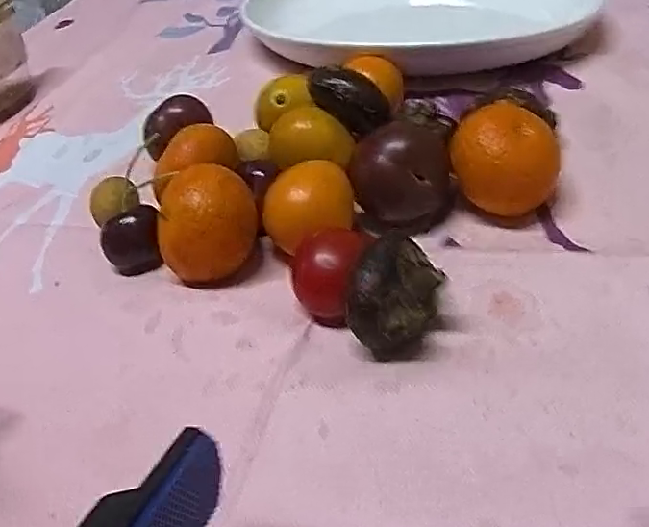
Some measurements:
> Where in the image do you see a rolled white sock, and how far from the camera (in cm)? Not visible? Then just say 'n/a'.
n/a
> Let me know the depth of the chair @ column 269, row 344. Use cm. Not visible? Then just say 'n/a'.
n/a
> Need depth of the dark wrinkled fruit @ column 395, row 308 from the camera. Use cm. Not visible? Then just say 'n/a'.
17.5
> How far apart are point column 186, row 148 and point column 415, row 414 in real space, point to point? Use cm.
14.9
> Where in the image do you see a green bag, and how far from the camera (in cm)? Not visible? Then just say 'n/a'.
n/a
